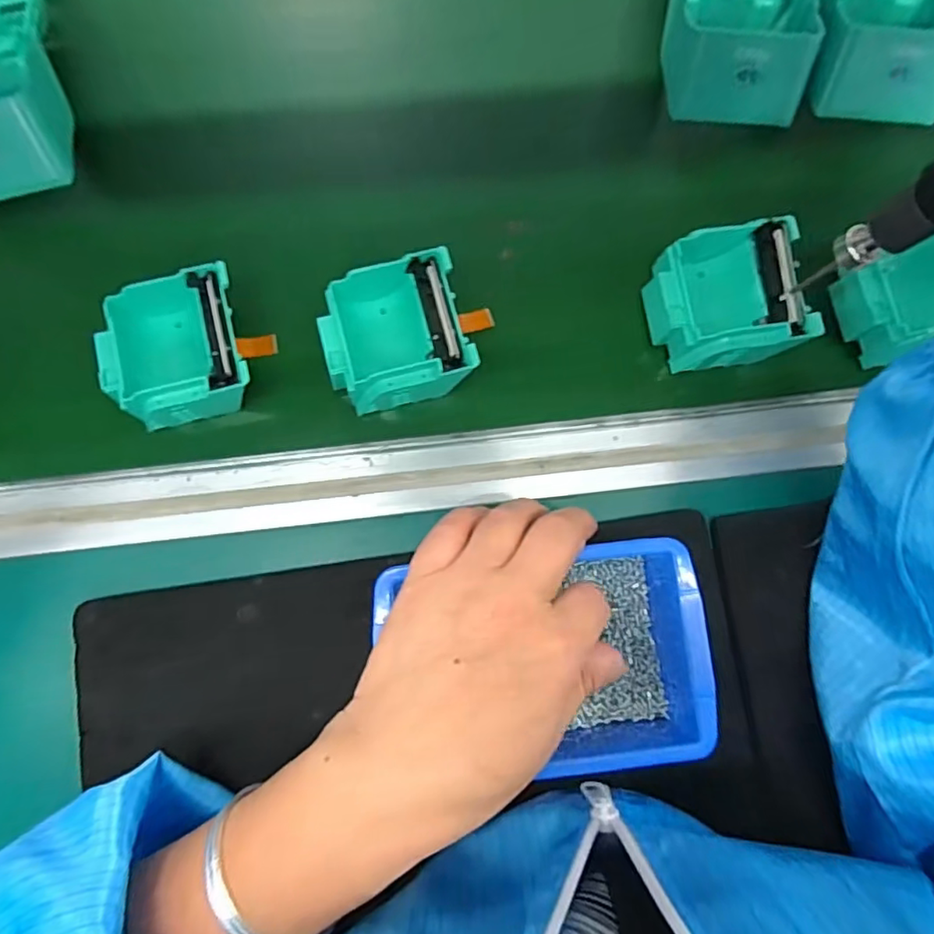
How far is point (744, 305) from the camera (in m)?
0.32
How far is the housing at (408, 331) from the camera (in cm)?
33.2
